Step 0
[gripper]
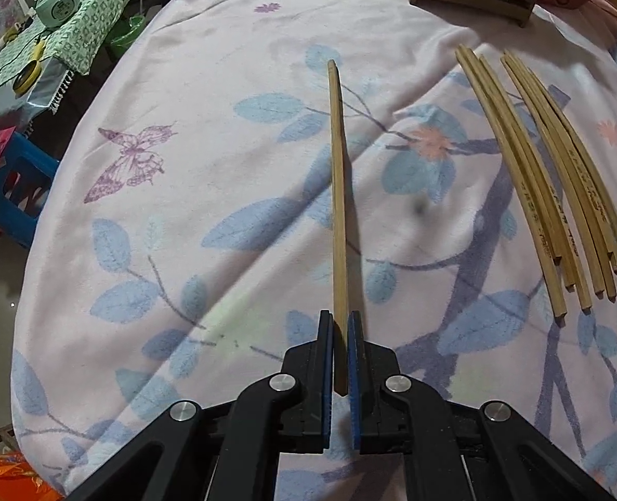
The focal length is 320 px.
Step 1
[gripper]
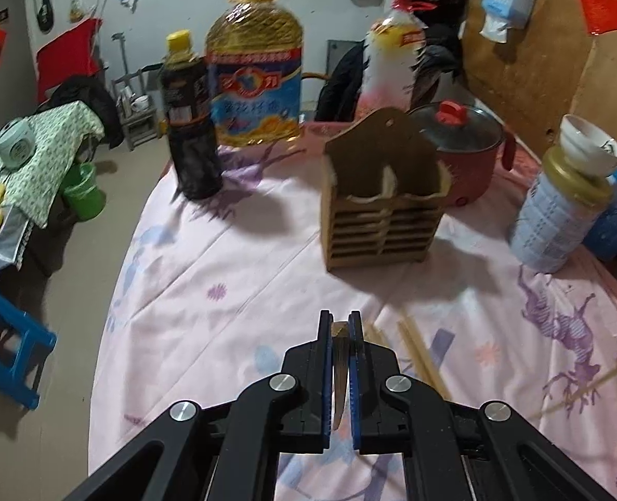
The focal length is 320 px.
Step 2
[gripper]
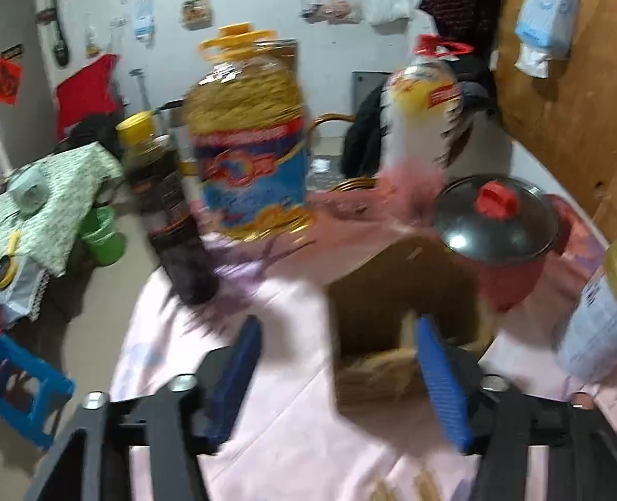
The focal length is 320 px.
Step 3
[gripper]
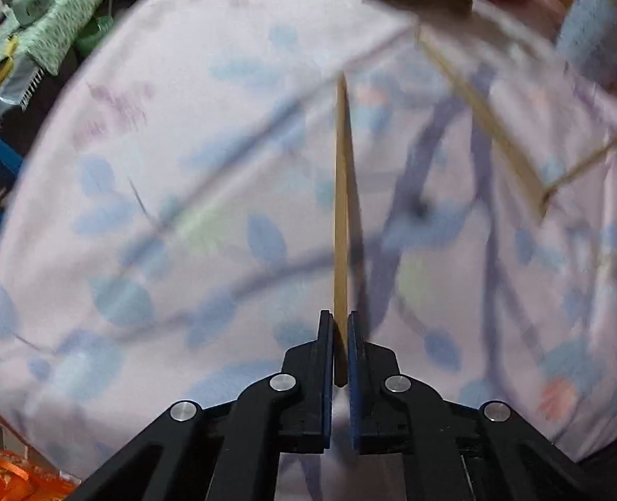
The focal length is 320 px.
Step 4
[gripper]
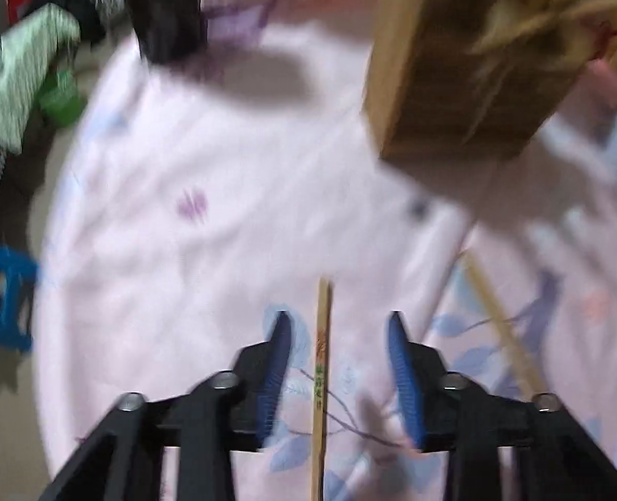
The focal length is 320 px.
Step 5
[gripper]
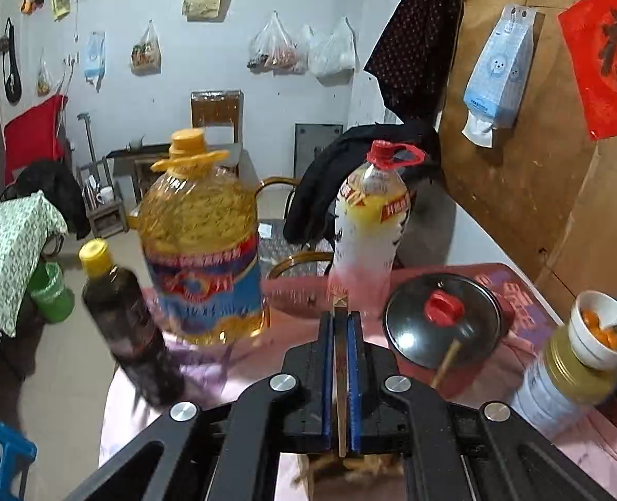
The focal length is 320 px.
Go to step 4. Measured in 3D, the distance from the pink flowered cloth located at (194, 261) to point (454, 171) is 20.7 cm.
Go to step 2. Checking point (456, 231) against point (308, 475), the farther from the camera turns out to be point (456, 231).
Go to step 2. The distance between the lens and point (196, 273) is 41.4 cm.
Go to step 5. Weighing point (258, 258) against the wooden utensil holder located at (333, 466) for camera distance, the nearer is the wooden utensil holder located at (333, 466).
